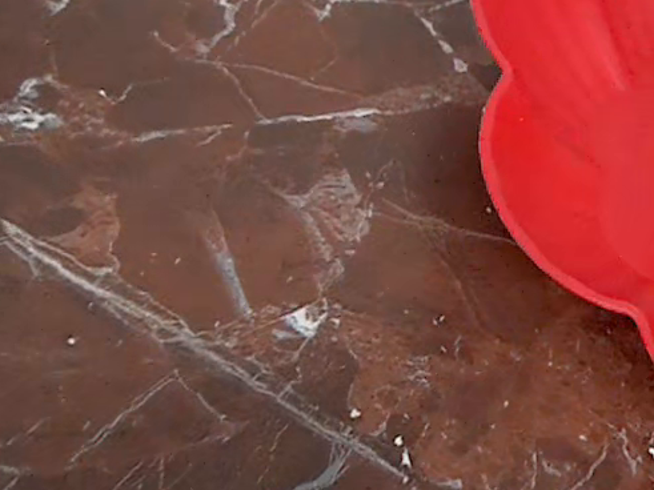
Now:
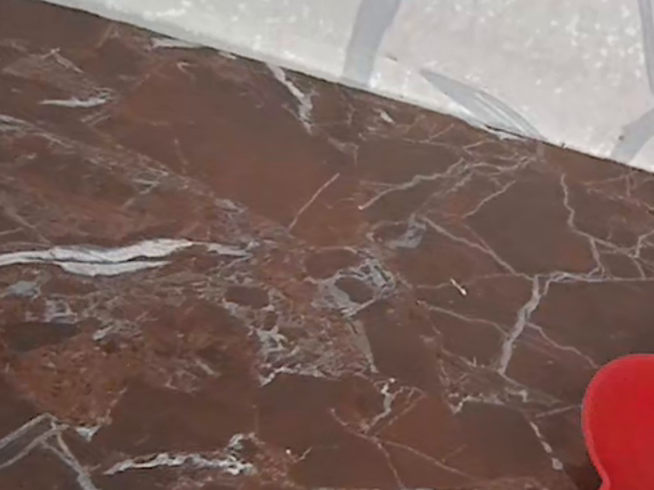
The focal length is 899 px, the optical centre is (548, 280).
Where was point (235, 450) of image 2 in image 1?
[28, 100]
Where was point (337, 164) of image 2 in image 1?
out of view
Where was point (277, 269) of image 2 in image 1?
out of view
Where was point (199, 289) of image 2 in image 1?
out of view
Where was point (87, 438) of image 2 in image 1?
out of view
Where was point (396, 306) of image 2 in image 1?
out of view
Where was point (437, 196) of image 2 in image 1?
out of view
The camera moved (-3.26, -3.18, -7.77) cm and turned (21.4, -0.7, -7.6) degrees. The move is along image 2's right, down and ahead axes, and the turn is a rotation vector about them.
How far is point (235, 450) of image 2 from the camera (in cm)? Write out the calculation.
Same point in image 1: (28, 100)
Lens distortion: small, but non-square pixels can throw off triangulation
Estimated depth ≈ 37.5 cm
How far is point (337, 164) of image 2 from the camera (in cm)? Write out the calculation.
Same point in image 1: out of view, so can't triangulate
Estimated depth ≈ 52.5 cm
